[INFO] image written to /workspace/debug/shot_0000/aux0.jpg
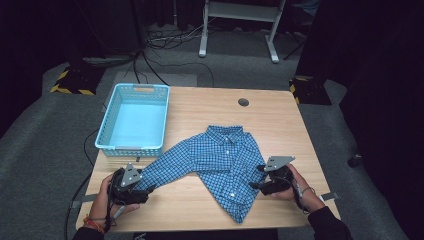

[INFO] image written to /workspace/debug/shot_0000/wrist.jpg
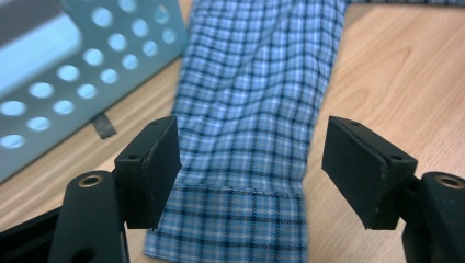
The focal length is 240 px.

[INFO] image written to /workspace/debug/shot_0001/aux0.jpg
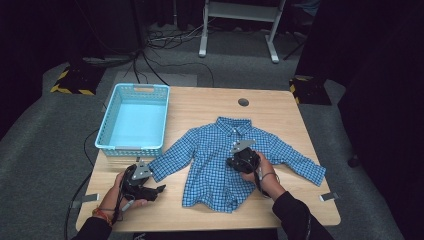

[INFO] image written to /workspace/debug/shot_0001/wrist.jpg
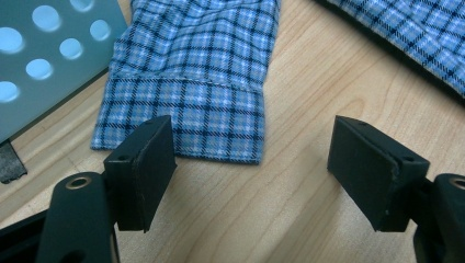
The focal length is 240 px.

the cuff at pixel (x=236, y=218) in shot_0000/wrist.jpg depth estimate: 11.8cm.
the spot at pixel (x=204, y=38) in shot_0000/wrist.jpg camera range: 17.0cm.
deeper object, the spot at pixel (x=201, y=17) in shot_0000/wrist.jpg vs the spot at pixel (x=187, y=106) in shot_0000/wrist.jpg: The spot at pixel (x=201, y=17) in shot_0000/wrist.jpg.
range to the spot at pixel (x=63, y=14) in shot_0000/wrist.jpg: 10.4cm.
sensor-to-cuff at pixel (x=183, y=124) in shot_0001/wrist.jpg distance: 10.4cm.
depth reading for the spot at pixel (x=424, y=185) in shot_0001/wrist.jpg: 6.3cm.
